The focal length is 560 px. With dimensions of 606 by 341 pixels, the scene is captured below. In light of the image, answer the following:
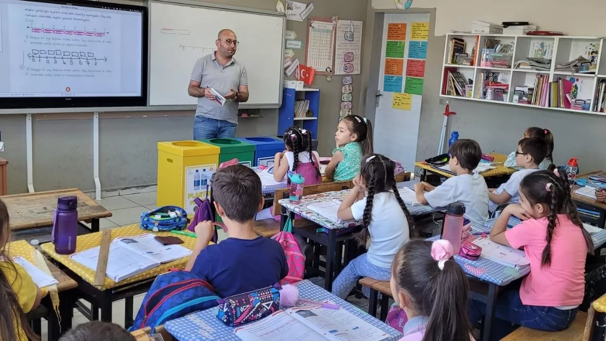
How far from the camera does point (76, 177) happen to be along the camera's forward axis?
208 inches

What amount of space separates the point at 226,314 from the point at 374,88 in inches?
249

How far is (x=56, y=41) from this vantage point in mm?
4770

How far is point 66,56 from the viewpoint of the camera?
15.9 ft

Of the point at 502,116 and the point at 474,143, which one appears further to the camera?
the point at 502,116

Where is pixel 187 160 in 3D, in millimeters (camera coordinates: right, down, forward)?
(-956, -84, 4613)

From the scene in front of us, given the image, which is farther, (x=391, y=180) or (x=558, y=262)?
(x=391, y=180)

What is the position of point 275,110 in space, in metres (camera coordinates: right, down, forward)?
(-0.33, -0.73, 6.72)

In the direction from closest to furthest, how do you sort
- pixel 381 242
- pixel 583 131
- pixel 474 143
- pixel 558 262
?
pixel 558 262 < pixel 381 242 < pixel 474 143 < pixel 583 131

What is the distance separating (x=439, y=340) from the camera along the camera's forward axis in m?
1.41

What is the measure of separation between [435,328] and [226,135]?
424cm

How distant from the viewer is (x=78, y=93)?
5.01 metres

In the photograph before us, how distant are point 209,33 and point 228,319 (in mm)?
4597

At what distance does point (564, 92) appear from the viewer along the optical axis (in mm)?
5473

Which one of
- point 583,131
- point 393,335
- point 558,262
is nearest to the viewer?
point 393,335

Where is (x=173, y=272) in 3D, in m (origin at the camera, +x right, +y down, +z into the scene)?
(-0.41, 0.32, 1.75)

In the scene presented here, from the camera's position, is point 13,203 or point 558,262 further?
point 13,203

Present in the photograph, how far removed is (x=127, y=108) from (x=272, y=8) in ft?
6.80

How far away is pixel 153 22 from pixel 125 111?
89 cm

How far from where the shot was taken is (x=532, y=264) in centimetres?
238

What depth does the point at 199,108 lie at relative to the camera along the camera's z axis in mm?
5328

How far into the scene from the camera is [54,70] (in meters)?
4.82

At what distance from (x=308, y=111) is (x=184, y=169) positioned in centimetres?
259
